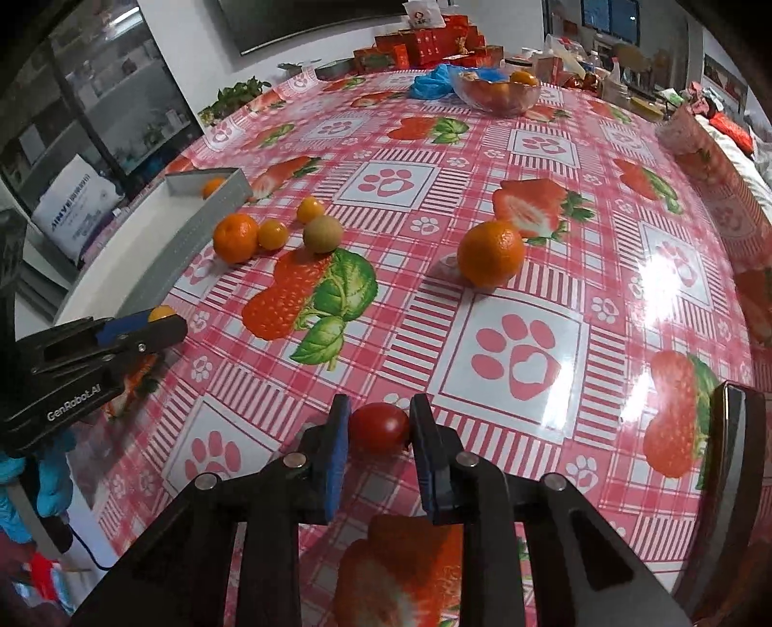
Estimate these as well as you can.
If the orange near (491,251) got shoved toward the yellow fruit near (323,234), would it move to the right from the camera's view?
No

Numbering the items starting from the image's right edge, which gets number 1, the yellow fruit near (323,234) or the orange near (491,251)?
The orange

